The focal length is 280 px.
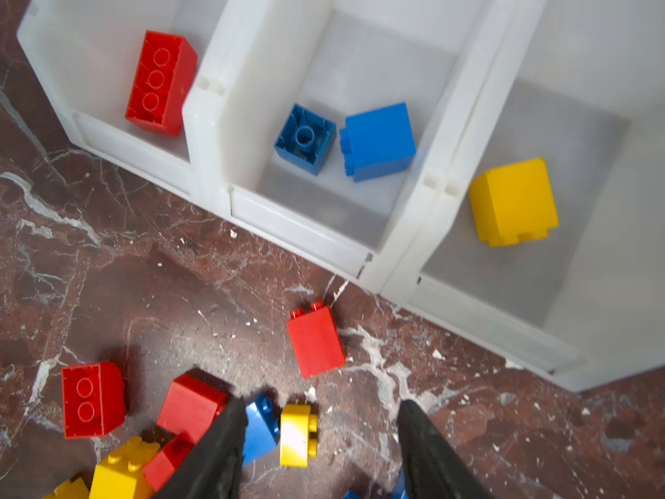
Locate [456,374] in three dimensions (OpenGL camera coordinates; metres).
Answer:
(0.086, -0.082, -0.201)

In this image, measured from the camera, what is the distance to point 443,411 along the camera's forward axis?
0.200 metres

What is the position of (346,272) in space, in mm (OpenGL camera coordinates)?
(8, -14, -175)

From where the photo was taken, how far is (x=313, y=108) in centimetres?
21.4

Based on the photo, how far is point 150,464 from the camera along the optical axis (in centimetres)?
18.0

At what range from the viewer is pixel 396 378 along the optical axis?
0.665 ft

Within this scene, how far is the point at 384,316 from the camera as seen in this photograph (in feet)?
0.675

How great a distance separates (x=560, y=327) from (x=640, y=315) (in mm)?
45

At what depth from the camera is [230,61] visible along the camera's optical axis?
0.457 ft

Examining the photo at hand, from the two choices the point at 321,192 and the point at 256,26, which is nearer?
the point at 256,26

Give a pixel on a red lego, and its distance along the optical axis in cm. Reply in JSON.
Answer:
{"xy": [161, 83], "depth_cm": 20.9}

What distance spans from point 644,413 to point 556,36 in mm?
227

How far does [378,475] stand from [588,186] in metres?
0.235

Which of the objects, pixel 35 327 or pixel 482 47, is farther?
pixel 35 327

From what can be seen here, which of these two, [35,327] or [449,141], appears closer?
[449,141]

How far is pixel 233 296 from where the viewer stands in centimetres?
21.4

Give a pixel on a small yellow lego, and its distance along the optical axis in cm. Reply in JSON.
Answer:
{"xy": [296, 435], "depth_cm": 18.9}

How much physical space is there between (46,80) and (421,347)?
29.1cm

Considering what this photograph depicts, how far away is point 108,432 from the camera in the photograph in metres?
0.195
